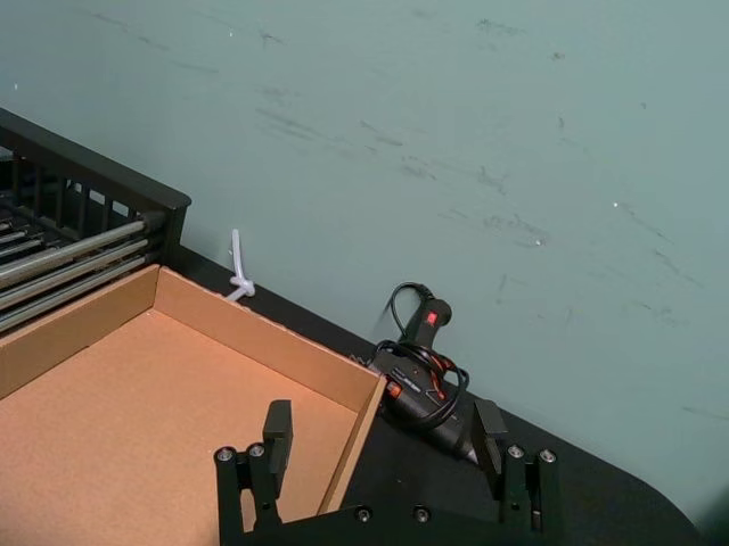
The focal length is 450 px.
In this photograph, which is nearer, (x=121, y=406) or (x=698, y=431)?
(x=121, y=406)

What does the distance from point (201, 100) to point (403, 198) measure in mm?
206

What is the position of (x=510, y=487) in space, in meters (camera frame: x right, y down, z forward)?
(0.046, 0.067, 0.144)

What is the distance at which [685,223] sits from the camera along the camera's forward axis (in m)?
0.329

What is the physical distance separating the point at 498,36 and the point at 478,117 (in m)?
0.056

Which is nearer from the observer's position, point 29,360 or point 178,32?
point 29,360

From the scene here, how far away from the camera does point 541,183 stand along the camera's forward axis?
0.348 m

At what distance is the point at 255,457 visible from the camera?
15.1cm

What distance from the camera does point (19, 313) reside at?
0.251 metres

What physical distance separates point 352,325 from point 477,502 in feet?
0.634

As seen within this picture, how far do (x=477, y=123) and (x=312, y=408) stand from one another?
25.1 centimetres

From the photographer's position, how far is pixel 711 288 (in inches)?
13.35

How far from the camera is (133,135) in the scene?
1.438ft

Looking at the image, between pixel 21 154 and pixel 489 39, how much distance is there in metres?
0.369

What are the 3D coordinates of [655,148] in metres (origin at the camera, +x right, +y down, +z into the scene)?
(0.206, -0.094, 0.317)

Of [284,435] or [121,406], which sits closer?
[284,435]

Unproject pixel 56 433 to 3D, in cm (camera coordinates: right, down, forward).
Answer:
(-17.2, 8.6, 24.6)

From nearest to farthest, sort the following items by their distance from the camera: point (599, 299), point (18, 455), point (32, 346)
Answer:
point (18, 455), point (32, 346), point (599, 299)

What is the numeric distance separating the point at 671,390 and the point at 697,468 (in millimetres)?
82

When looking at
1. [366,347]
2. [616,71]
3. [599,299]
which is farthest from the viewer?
[366,347]

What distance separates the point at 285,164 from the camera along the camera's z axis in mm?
403

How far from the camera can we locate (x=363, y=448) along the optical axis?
318 mm

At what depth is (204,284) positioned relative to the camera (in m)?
0.420
